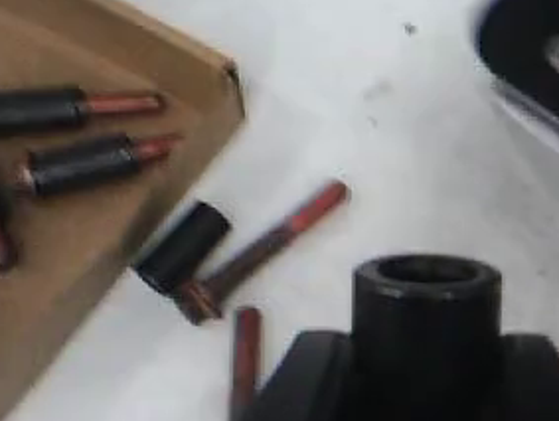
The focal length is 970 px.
**For the loose black sleeve located at column 182, row 246 and the spot at pixel column 411, row 291, how much farther from the camera is the first? Tell me briefly.**
Looks like 25.3 cm.

**What depth does the camera see the spot at pixel column 58, row 342 at? Tell me briefly.**
About 36.0 cm from the camera.

**camera to the spot at pixel column 97, row 149 distance pls
Tell me briefly.**
It's 37.6 cm away.

**Estimate depth: the spot at pixel column 78, row 202. Tell me briefly.**
Maybe 38.8 cm.

**Determine the distance from the spot at pixel column 455, row 232 to the loose black sleeve located at column 182, row 246. Tell me briefly.**
I get 10.0 cm.

**Tell me the distance between the spot at pixel column 552, row 257 and the spot at pixel column 97, row 149. Tell me briefly.**
Estimated: 17.4 cm.

